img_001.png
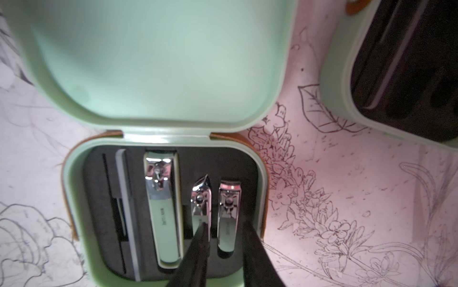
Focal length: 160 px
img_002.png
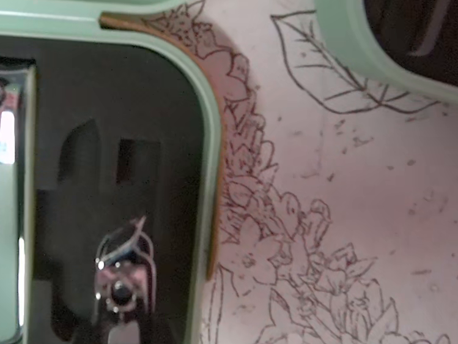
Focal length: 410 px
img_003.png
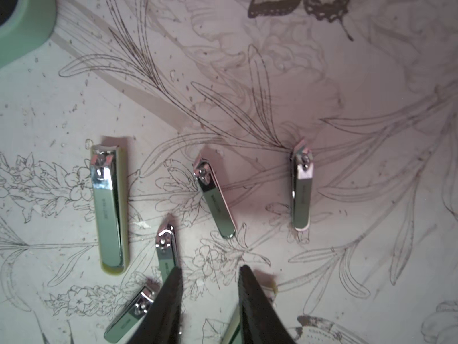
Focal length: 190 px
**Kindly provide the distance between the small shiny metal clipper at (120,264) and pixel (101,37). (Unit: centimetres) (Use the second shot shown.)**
5.2 centimetres

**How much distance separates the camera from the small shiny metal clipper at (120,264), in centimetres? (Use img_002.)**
9.0 centimetres

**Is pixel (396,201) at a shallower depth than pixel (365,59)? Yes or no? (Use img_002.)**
no

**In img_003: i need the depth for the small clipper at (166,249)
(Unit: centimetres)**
12.7 centimetres

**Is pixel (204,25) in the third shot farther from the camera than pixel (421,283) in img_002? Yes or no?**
no

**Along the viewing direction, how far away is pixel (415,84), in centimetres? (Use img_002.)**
11.8 centimetres

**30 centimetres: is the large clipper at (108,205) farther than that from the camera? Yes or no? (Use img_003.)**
no

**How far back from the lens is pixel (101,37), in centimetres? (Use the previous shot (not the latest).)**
9.8 centimetres

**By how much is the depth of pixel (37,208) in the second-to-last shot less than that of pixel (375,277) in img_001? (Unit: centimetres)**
4.3 centimetres

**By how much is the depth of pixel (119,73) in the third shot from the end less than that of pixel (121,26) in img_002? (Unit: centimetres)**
2.3 centimetres

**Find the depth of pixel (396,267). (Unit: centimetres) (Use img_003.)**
16.2 centimetres

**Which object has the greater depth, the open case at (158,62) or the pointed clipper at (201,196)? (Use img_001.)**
the pointed clipper

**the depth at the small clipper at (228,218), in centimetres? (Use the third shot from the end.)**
10.3 centimetres

